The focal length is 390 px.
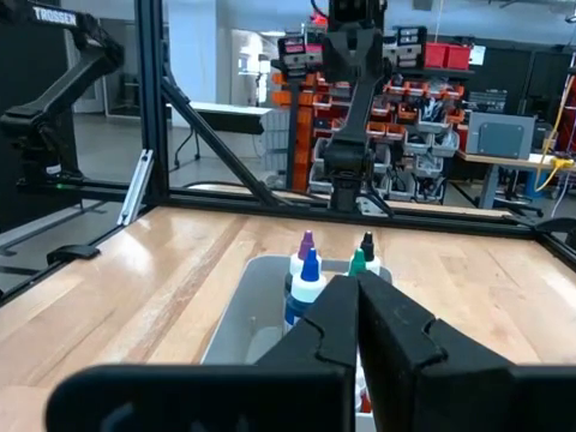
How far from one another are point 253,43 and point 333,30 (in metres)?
4.520

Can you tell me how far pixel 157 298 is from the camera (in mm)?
457

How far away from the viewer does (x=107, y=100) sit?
5.102 metres

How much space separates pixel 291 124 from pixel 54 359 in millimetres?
2371

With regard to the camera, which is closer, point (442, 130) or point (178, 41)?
point (442, 130)

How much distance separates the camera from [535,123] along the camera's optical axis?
2130mm

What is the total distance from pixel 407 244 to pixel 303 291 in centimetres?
38.3

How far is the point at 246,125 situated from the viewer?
394.6cm

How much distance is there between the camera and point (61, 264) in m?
0.531

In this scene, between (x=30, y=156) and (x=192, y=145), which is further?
(x=192, y=145)

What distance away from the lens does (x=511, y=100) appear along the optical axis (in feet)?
11.533

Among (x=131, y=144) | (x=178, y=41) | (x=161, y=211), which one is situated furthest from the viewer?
(x=178, y=41)

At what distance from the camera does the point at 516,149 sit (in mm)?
2066

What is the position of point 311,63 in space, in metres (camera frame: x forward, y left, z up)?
(0.495, -0.031, 0.195)

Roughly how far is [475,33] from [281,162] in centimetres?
280.5

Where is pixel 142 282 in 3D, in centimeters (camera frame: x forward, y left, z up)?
(49.2, 17.8, -8.2)

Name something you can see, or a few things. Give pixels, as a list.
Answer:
- dark bar (58, 16)

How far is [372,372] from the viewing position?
0.280 feet
